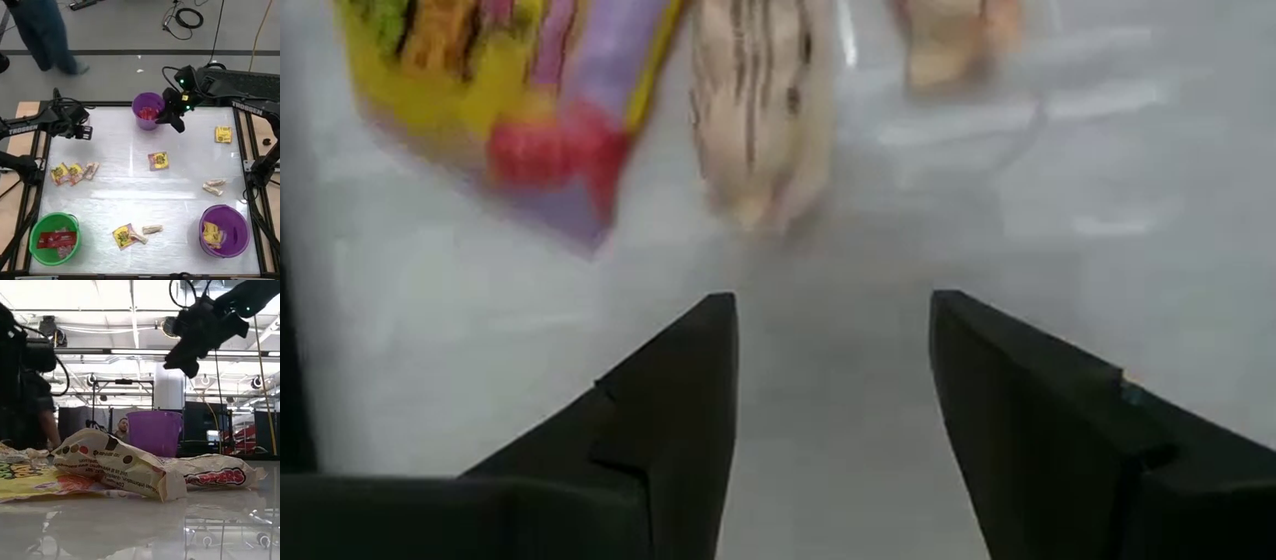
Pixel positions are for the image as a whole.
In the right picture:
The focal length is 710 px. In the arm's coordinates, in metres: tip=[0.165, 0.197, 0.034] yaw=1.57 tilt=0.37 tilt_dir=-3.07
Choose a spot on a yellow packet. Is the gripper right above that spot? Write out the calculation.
Yellow packet: at (499, 27)
Going straight down, the gripper lands at: (818, 300)
Error right in the image ≈ -0.059 m
Error up in the image ≈ 0.053 m
Image right, in the arm's axes = (cos(yaw), sin(yaw)) = (cos(1.57), sin(1.57)) = (0.001, 1.000)
Image up, in the arm's axes = (-sin(yaw), cos(yaw)) = (-1.000, 0.001)
Move = error right × image right + error up × image up = -0.059 × (0.001, 1.000) + 0.053 × (-1.000, 0.001) = (-0.053, -0.059) m
Target = tip + move = (0.165, 0.197) + (-0.053, -0.059) = (0.112, 0.138) m
Length of the move = √((-0.053)² + (-0.059)²) = 0.079 m
Lined up (within 0.02 m)? 0.079 ≥ 0.02, so no
